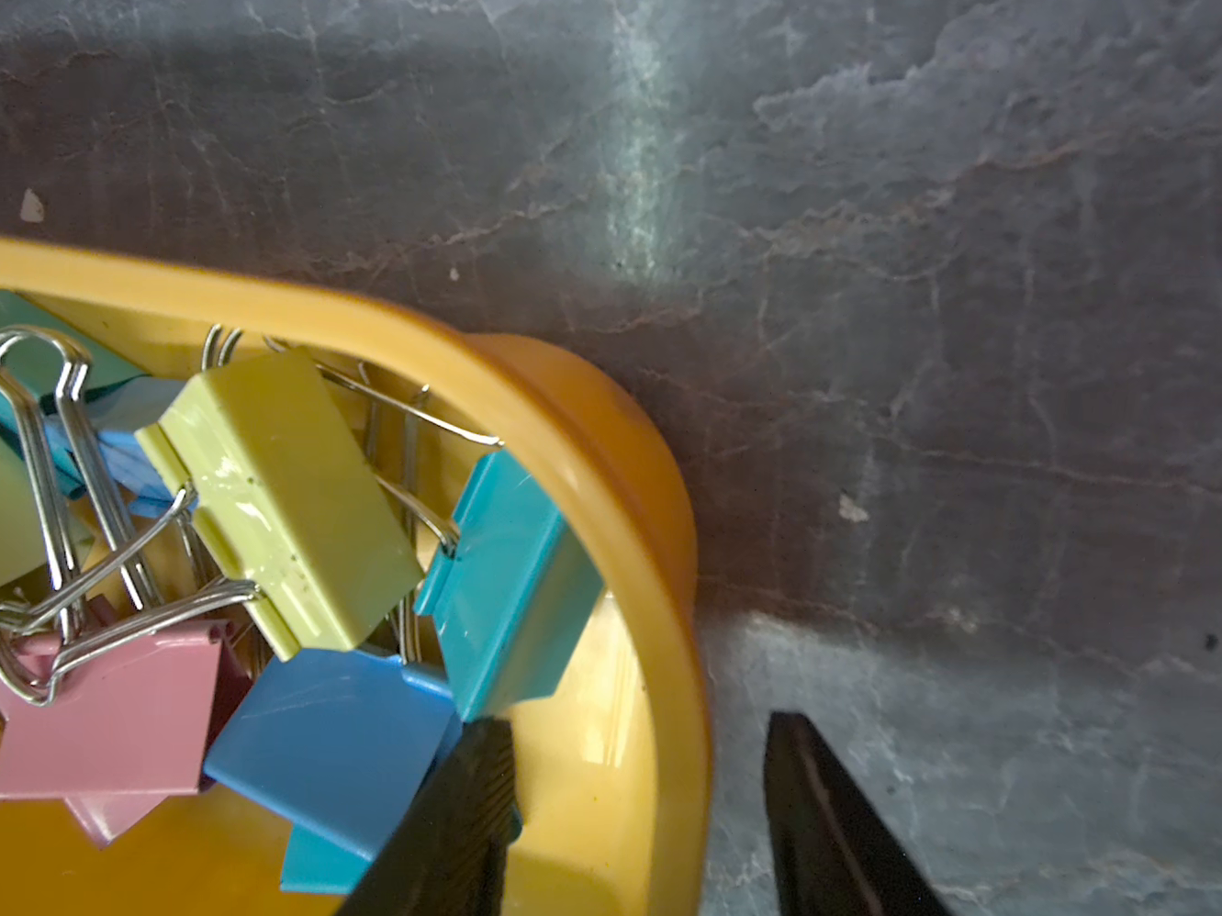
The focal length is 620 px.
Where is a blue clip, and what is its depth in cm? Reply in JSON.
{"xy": [510, 595], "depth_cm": 10.7}
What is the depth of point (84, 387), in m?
0.13
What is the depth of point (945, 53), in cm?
10.6
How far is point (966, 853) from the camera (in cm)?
12.8
